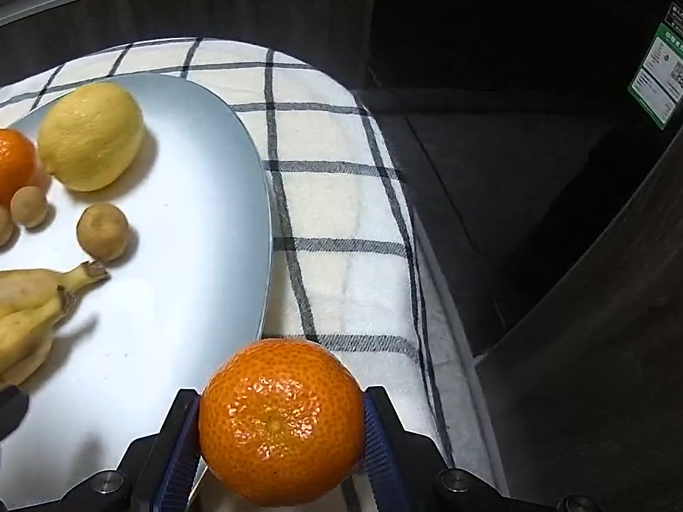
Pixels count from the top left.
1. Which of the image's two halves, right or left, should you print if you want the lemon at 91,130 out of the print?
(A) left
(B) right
B
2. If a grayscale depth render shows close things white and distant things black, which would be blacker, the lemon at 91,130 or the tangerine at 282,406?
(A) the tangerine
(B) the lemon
B
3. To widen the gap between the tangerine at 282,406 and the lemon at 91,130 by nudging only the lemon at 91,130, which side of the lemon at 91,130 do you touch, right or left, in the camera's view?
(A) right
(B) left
A
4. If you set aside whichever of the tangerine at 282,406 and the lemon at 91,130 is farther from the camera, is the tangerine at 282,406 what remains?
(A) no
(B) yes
B
